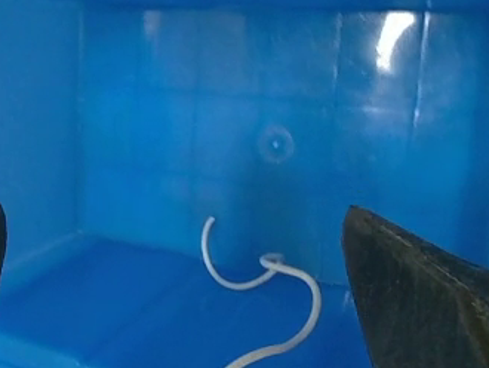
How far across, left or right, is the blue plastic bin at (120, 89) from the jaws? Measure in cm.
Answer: Left 3.0 centimeters
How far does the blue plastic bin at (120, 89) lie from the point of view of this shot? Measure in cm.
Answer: 30.5 centimeters
